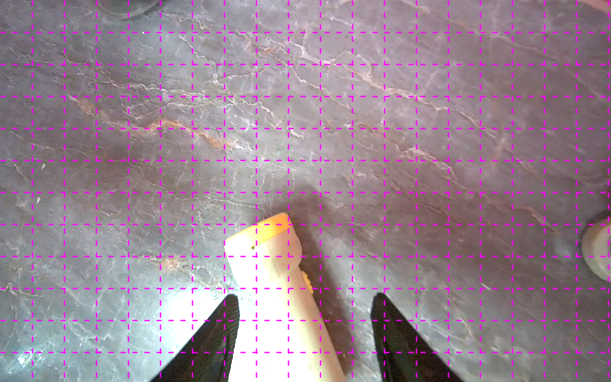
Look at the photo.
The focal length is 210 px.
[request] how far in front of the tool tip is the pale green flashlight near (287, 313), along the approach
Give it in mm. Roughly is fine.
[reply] 17 mm
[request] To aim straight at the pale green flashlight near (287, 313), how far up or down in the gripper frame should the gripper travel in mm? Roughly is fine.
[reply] 27 mm down
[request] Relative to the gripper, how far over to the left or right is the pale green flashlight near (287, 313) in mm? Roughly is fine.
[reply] 9 mm to the left
